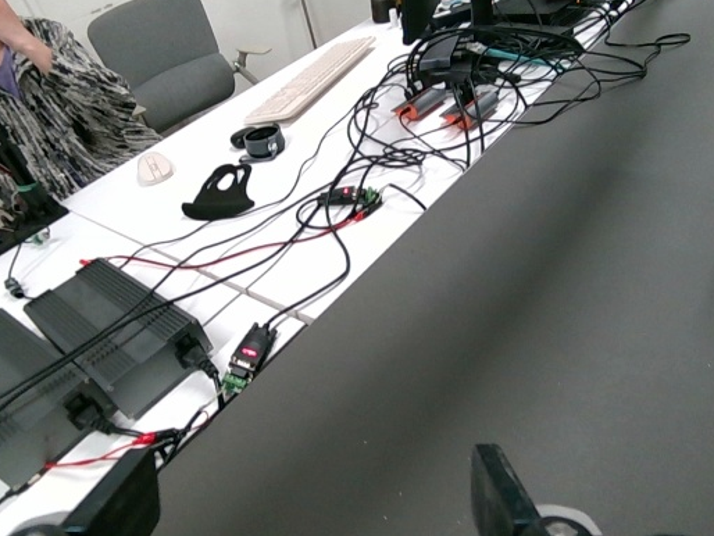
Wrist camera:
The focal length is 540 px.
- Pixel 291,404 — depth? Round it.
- 54 centimetres
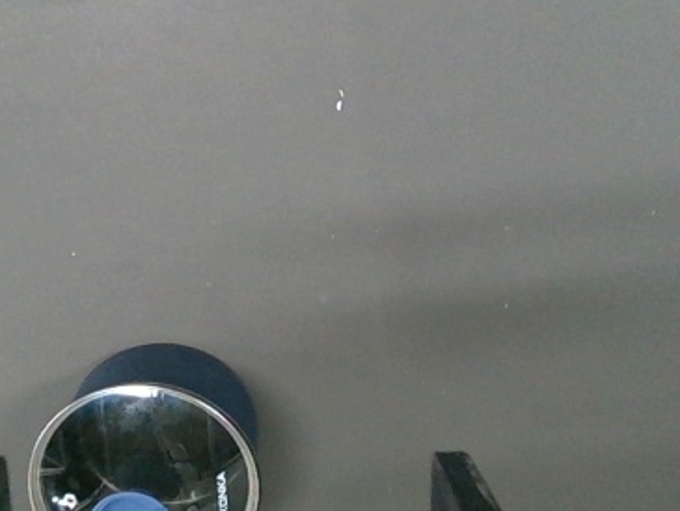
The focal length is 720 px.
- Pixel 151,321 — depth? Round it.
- 58 centimetres
